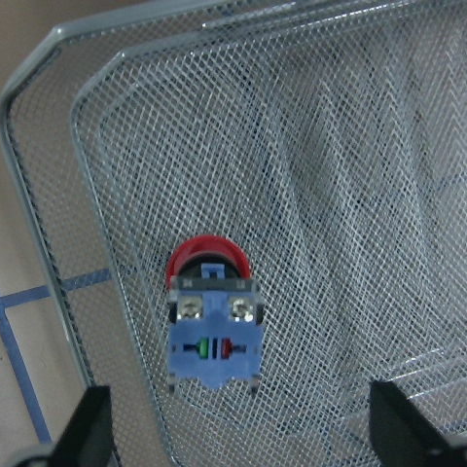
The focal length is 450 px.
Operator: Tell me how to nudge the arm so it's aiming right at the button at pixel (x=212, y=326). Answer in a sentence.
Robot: That's 0.008 m to the left and 0.007 m up.
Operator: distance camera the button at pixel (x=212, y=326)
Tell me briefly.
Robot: Approximately 0.216 m.
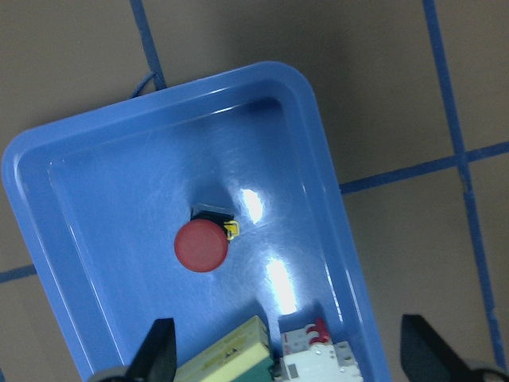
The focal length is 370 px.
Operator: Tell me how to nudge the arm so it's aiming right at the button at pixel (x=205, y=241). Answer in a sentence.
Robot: That's 0.048 m to the left and 0.013 m up.
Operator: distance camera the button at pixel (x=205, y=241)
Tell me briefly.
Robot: Approximately 0.253 m.
